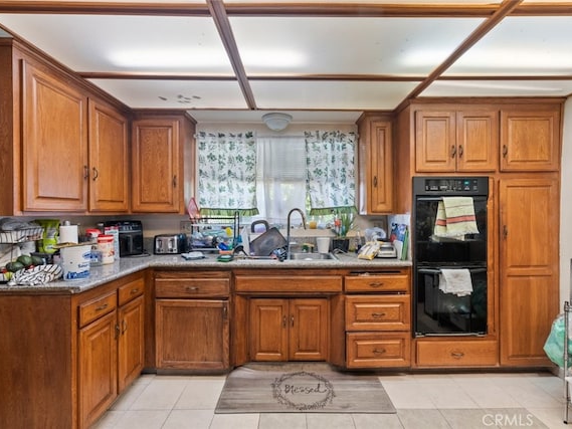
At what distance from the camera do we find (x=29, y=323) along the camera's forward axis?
1.63 metres

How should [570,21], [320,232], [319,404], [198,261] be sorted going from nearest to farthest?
[570,21], [319,404], [198,261], [320,232]

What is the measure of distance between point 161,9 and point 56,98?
1.05m

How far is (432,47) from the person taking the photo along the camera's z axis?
1642mm

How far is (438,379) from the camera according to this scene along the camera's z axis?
2369mm

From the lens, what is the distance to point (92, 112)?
2.27 m

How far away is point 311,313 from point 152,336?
49.7 inches

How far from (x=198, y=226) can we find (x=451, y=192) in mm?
2291

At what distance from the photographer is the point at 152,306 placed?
2438mm

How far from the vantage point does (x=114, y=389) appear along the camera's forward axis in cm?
200

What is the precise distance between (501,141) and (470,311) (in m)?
1.38

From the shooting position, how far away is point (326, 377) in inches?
94.1

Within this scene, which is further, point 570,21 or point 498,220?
point 498,220

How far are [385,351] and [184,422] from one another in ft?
4.92

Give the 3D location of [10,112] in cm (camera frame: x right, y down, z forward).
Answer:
(-144, -54, 165)

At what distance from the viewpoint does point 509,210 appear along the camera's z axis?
238cm

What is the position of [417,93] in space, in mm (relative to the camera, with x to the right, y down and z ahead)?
(1000, -915, 2302)

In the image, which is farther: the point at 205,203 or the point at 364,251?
the point at 205,203

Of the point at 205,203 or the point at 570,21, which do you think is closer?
the point at 570,21

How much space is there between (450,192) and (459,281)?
697 millimetres

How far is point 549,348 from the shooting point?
83.7 inches

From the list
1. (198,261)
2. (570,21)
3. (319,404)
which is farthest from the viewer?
(198,261)

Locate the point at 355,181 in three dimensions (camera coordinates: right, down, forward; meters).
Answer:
(0.72, -0.34, 3.15)
